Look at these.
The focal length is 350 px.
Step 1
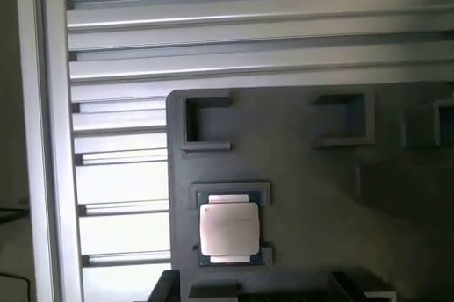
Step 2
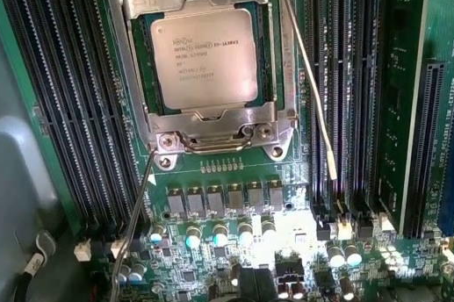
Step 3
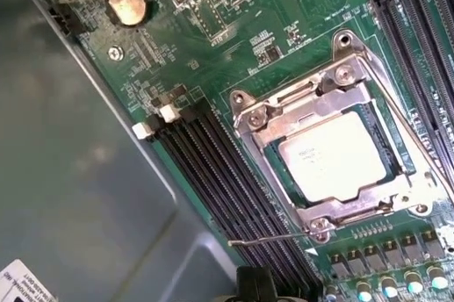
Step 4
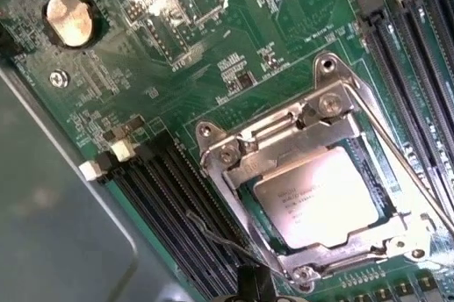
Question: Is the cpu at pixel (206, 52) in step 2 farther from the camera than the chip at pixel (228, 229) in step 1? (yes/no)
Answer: no

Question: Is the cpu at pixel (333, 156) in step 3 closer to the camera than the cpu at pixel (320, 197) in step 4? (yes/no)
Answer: no

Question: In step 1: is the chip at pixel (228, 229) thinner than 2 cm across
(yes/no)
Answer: no

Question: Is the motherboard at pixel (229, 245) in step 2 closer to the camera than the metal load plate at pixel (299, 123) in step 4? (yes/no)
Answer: no

